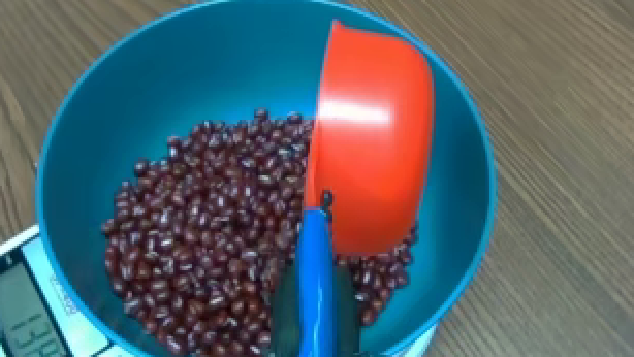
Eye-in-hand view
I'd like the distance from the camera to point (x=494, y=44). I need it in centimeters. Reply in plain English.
From the lens, point (x=494, y=44) is about 42.4 centimeters away.
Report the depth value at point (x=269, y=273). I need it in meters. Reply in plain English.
The distance from the camera to point (x=269, y=273) is 0.272 meters.
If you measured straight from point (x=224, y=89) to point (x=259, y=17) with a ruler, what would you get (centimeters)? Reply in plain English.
As the crow flies, point (x=224, y=89) to point (x=259, y=17) is 4.2 centimeters.
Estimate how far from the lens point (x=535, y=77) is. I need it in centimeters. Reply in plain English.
In this image, the depth of point (x=535, y=77) is roughly 41.1 centimeters.
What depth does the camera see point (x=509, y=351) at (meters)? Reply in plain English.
From the lens, point (x=509, y=351) is about 0.321 meters away.
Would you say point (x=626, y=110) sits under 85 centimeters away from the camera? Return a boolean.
true
